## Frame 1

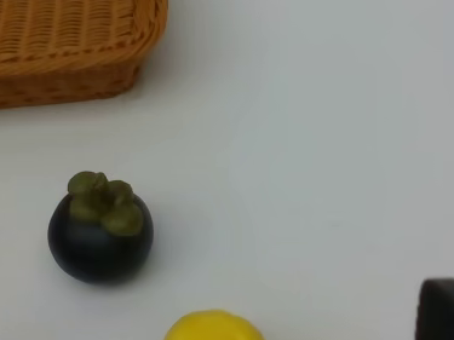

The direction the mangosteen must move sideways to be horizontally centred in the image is right.
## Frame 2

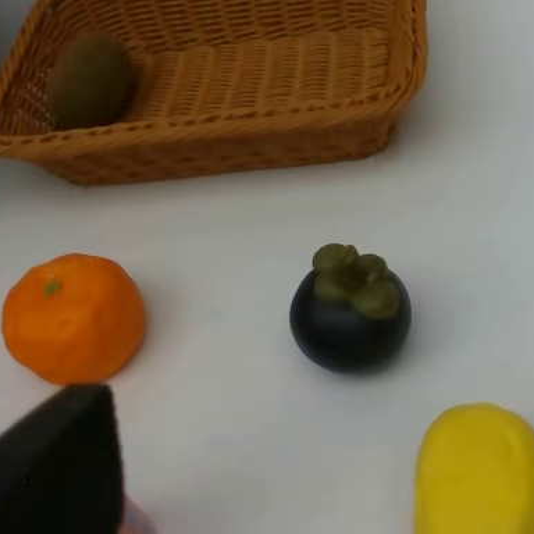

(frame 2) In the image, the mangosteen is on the right.
